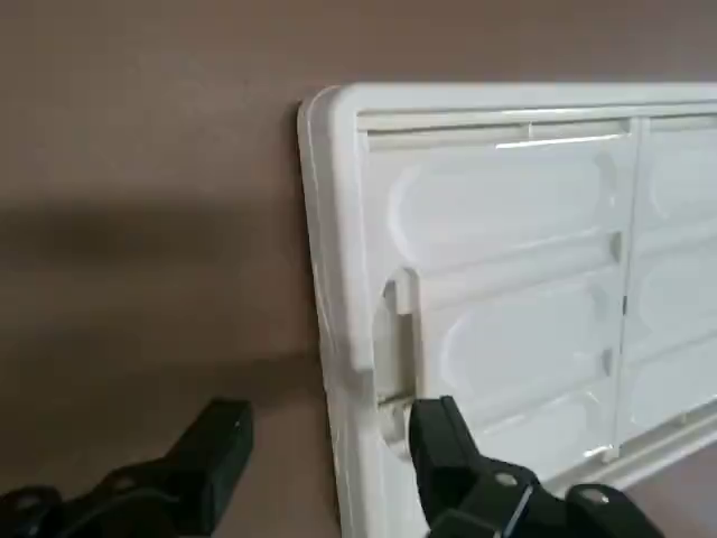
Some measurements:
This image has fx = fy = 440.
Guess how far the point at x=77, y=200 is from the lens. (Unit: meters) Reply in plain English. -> About 0.184 m from the camera.
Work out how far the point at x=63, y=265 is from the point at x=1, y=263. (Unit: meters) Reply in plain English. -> They're about 0.021 m apart.
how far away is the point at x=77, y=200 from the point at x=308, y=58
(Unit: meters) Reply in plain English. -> Roughly 0.124 m.
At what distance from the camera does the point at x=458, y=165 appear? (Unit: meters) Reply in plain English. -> 0.218 m or so.
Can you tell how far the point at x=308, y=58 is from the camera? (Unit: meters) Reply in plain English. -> That's 0.212 m.
